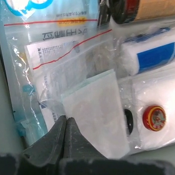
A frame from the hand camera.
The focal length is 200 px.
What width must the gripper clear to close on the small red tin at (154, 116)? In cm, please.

About 2.4 cm.

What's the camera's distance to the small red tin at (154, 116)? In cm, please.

I'd say 19.5 cm.

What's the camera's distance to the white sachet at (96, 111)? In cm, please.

17.1 cm from the camera.

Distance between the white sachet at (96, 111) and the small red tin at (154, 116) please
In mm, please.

Looks like 66 mm.

